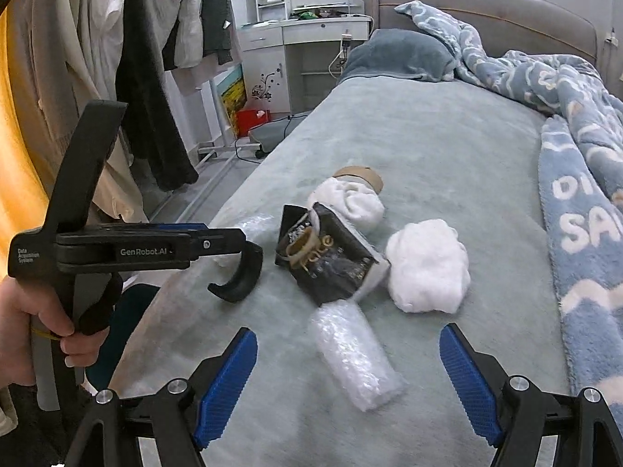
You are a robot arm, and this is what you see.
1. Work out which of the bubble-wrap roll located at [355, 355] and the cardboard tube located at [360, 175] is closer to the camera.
the bubble-wrap roll
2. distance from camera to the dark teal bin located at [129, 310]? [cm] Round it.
41 cm
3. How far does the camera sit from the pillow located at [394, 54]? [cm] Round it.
79 cm
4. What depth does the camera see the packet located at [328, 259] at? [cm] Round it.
19 cm
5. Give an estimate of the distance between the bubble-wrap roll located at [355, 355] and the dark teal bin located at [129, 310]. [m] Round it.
0.50 m
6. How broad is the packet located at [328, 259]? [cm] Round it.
5 cm
